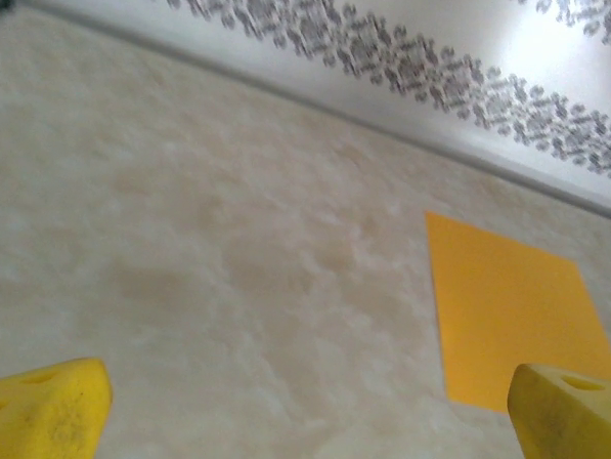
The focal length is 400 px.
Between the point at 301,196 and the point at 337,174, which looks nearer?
the point at 301,196

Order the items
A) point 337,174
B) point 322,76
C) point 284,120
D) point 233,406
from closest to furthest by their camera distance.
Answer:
point 233,406
point 337,174
point 284,120
point 322,76

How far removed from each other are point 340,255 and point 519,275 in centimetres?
20.1

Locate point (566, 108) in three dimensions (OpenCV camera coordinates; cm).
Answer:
(31.3, -14.6, 47.9)

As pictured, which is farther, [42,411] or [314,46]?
[314,46]

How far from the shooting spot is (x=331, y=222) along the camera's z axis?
365 millimetres

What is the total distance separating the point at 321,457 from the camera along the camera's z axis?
0.24m

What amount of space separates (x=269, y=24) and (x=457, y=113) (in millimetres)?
248

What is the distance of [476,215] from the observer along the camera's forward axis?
448 mm

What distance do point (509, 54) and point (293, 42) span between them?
239mm

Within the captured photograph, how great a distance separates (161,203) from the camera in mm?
315

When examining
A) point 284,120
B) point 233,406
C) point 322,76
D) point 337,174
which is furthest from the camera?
point 322,76

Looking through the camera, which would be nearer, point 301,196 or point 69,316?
point 69,316

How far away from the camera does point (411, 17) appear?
423 mm

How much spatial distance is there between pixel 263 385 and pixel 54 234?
0.17 meters

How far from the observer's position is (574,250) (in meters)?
0.47

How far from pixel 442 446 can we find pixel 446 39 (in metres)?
0.40

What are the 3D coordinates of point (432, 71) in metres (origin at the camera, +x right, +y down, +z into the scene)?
(0.146, -0.182, 0.462)

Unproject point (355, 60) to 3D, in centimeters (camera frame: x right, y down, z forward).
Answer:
(5.7, -19.3, 46.2)

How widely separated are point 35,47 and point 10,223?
0.700 ft

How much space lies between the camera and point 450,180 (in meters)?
0.47

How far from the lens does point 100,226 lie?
28.4 centimetres

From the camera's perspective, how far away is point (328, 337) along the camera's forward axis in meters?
0.29
